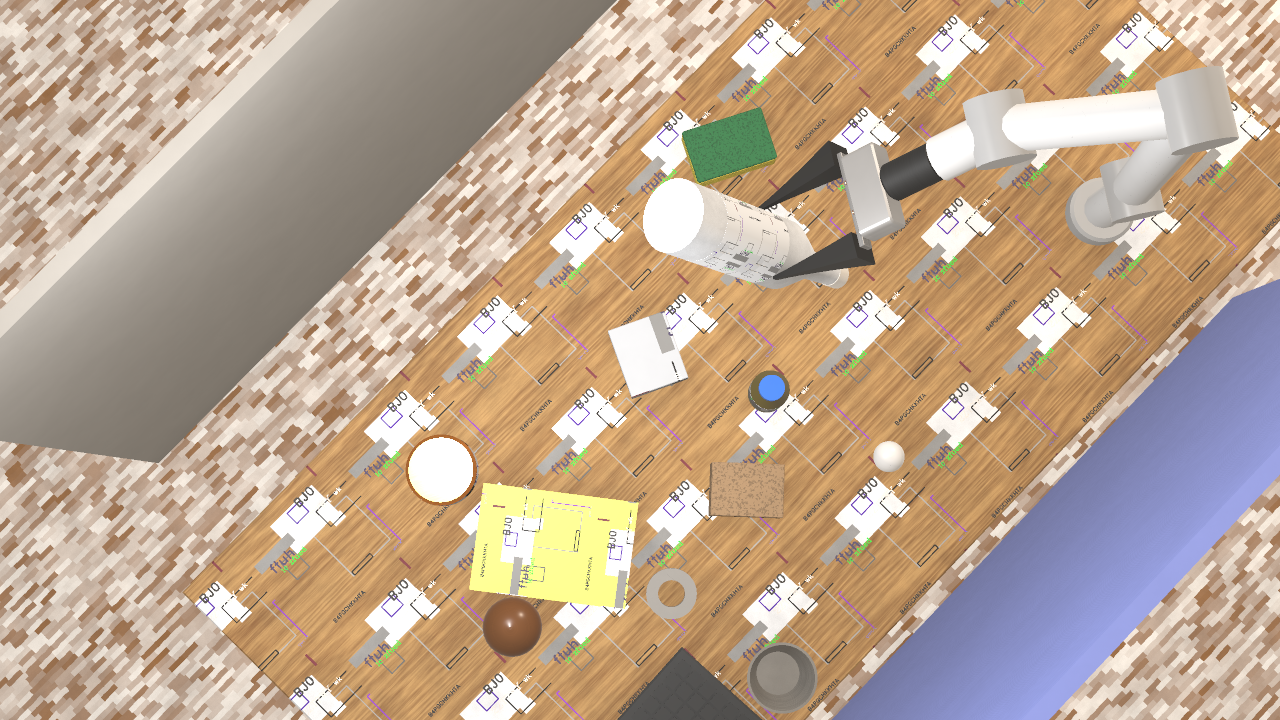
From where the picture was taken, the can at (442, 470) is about 2.32 meters away.
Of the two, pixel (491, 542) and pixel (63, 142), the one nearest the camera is pixel (491, 542).
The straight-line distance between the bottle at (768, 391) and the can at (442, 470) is 0.40 meters.
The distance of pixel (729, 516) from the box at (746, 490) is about 0.07 meters.
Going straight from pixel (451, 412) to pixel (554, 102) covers 0.86 meters.
